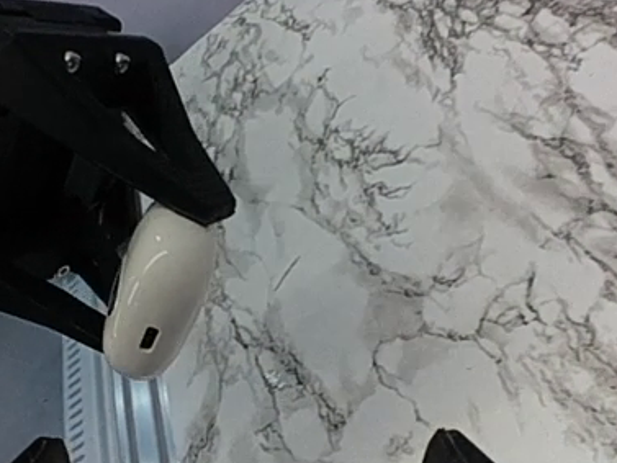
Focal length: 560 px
Seen from the camera, of the surface at (282, 444) and the surface at (22, 22) the further one is the surface at (282, 444).
Between the surface at (120, 403) and the surface at (459, 193), the more distant from the lens is the surface at (120, 403).
From where the picture was taken, the surface at (486, 305) is about 28.8 cm away.
